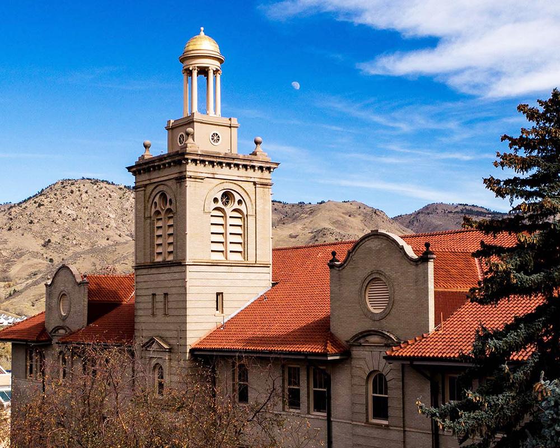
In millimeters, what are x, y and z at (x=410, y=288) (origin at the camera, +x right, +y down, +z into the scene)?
(4215, 2067, 28344)

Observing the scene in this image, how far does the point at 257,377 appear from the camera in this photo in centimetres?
3366

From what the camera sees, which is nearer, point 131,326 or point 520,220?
point 520,220

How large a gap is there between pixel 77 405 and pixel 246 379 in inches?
322

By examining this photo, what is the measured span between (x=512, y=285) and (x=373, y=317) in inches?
393

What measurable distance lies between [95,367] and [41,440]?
9.71 feet

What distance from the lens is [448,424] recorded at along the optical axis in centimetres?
1905

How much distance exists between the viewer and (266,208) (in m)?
38.4

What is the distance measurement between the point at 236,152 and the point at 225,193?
198cm

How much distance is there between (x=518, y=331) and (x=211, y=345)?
17.4m

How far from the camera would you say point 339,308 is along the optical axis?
1209 inches

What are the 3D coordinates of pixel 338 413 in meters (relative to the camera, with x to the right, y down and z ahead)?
(2.03, 6.57, 30.56)

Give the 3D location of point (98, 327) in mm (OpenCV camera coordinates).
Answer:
(-8720, 4958, 42188)

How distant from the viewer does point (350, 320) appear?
3039 centimetres

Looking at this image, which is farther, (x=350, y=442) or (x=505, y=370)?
(x=350, y=442)

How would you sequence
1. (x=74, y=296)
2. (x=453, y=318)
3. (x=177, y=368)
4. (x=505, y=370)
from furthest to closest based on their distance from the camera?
(x=74, y=296) > (x=177, y=368) > (x=453, y=318) > (x=505, y=370)

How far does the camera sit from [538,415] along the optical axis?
18469 millimetres

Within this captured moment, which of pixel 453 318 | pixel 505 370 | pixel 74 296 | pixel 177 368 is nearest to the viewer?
pixel 505 370

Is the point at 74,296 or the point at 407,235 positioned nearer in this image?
the point at 407,235

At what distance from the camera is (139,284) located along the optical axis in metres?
38.9

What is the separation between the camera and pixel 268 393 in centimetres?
3303

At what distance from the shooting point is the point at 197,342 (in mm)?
35875

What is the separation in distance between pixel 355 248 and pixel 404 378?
15.6 ft
